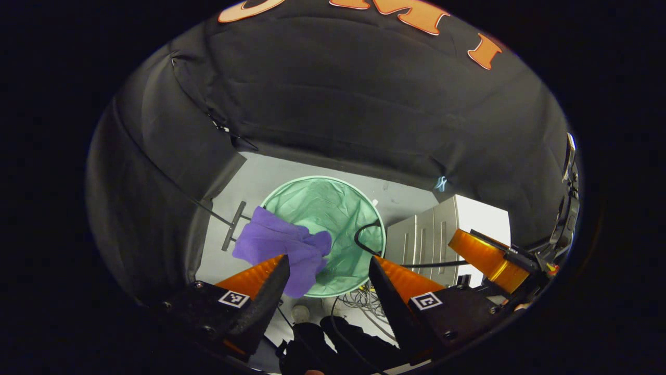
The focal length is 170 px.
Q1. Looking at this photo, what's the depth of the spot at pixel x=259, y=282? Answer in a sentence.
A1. In this image, the depth of the spot at pixel x=259, y=282 is roughly 8.6 centimeters.

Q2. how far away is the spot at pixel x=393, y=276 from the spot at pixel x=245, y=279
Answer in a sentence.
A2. From the spot at pixel x=245, y=279 to the spot at pixel x=393, y=276 it is 10.3 centimeters.

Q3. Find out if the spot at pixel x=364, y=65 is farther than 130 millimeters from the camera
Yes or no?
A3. yes

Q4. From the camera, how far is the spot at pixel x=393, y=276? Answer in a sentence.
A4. The distance between the lens and the spot at pixel x=393, y=276 is 9.8 centimeters.

